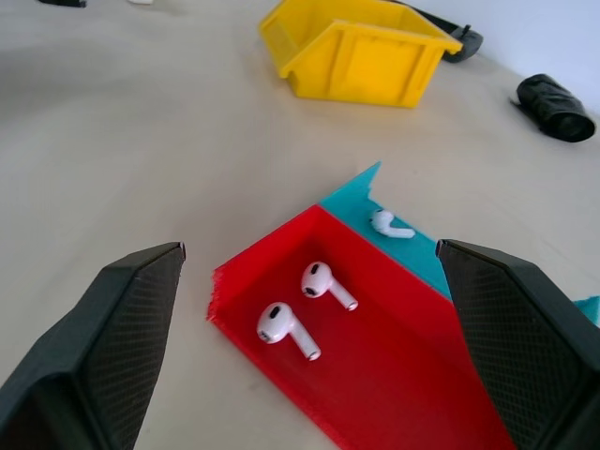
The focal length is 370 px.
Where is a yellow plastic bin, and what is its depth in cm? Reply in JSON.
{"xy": [347, 51], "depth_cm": 34.0}
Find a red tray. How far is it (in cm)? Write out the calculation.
Pixel: (392, 383)
Endpoints: (309, 416), (431, 290)
Size in the image = √((431 - 309)² + (416 - 290)²) = 175 px
True size ≈ 8.2 cm
Distance = focal length × true size / size in the image = 370 × 8.2 / 175 = 17.3 cm
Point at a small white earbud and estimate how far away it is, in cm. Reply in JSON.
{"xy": [277, 322], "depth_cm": 17.1}
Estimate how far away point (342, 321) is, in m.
0.195
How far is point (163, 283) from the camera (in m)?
0.086
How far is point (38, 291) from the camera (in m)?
0.171
